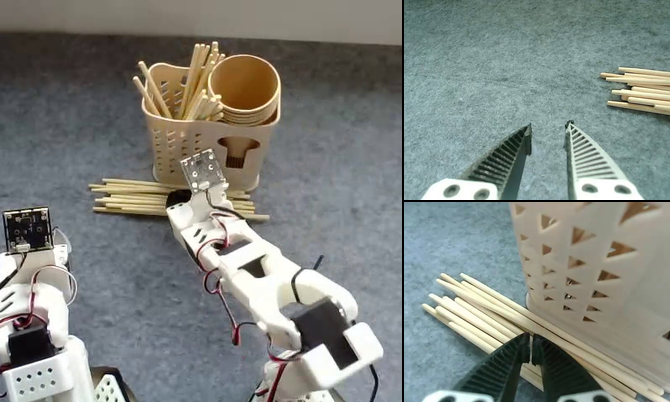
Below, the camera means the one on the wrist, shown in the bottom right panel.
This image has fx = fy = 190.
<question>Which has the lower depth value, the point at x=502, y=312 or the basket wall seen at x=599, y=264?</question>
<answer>The basket wall seen at x=599, y=264.</answer>
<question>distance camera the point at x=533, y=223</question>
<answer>About 86 mm.</answer>
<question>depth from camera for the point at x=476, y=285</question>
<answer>About 176 mm.</answer>
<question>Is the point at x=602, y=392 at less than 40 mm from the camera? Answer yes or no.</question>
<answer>No.</answer>
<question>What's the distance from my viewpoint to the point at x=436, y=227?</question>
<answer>About 227 mm.</answer>
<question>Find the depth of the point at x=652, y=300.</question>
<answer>About 77 mm.</answer>
